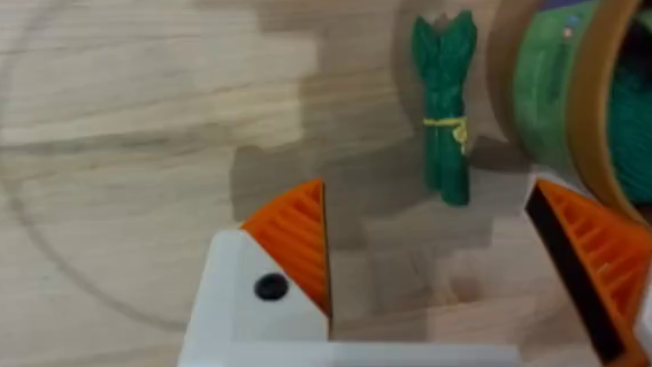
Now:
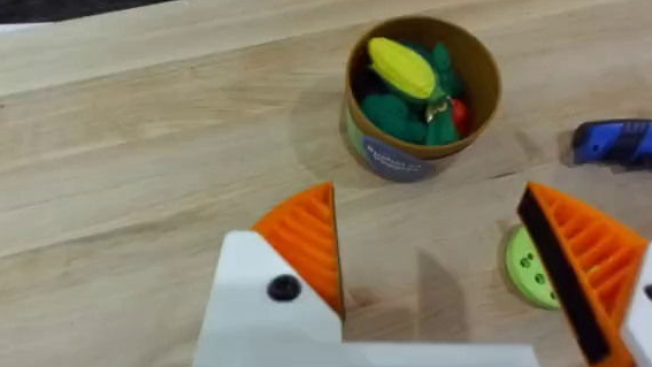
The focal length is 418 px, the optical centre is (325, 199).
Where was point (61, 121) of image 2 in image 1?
out of view
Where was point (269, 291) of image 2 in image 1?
on the gripper
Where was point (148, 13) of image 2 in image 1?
out of view
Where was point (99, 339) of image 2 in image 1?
[276, 130]
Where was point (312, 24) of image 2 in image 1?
out of view
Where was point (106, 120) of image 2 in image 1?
out of view
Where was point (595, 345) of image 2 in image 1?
on the gripper
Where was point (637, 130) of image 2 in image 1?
out of view
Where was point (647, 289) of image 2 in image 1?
on the gripper
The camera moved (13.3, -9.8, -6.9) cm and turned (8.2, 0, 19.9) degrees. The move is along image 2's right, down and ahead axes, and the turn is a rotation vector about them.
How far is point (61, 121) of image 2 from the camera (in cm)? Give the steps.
Same point in image 1: out of view, so can't triangulate
Depth ≈ 28.7 cm
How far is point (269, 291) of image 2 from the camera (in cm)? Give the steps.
Same point in image 1: it moves with the camera, so can't triangulate
Depth ≈ 11.1 cm
